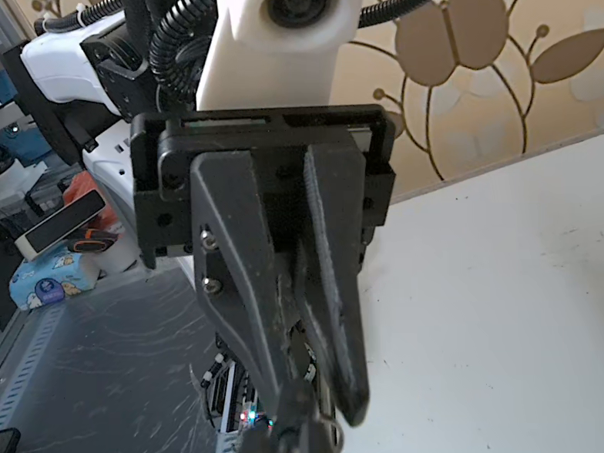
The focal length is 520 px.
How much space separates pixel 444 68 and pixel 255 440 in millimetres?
711

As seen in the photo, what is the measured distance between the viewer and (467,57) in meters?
0.72

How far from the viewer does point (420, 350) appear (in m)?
0.57

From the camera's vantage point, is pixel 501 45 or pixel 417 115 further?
pixel 417 115

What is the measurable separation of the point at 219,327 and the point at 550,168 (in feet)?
2.06

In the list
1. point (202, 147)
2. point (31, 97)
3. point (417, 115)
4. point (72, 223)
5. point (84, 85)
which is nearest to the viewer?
point (202, 147)

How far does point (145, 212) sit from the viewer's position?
0.665ft

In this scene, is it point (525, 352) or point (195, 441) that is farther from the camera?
point (195, 441)

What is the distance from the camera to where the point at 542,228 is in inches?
24.72

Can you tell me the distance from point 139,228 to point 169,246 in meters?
0.01

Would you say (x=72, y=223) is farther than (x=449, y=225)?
Yes

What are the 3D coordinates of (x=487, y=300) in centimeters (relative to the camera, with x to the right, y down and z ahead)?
(20.1, 7.2, 58.5)

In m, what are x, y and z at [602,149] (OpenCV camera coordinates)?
(0.394, -0.099, 0.686)

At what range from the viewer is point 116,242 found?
0.89 meters

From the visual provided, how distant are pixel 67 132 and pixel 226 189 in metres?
0.38

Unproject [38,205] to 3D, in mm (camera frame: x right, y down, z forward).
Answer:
(-664, -55, 1288)

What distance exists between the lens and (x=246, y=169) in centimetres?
17.3

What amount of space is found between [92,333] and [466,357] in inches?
21.75

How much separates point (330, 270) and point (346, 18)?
0.234 feet

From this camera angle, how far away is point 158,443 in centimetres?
61.4

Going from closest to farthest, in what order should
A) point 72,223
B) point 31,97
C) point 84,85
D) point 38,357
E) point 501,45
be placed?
point 84,85 → point 31,97 → point 501,45 → point 38,357 → point 72,223

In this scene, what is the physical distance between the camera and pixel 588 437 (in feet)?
1.49

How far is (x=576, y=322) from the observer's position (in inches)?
20.75
